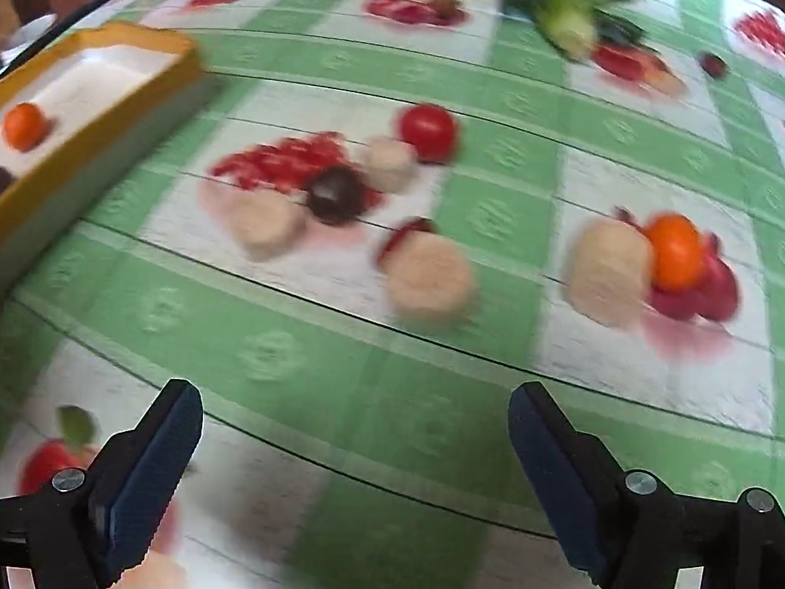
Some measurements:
Q: I need the width of the dark round fruit at <335, 191>. In centimeters, please. Format: JSON
A: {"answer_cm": 2.5}
Q: Depth reading at the orange fruit at <678, 256>? In centimeters, please. Format: JSON
A: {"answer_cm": 16.2}
Q: Give an estimate of the distance between the orange fruit at <678, 256> and the dark round fruit at <335, 191>. In centimeters, please. Format: JSON
A: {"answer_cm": 15.5}
Q: The dark round fruit at <335, 191> — depth? In centimeters, please. Format: JSON
A: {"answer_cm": 20.2}
